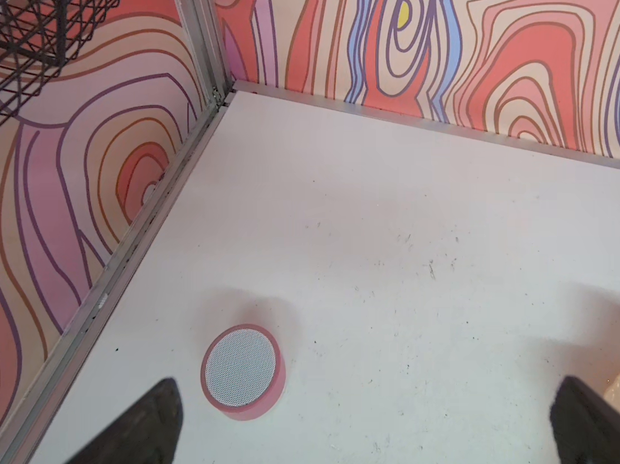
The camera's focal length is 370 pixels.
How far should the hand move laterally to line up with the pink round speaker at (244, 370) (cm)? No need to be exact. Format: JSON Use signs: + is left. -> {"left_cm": 9}
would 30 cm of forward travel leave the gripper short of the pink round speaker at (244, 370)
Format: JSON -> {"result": false}
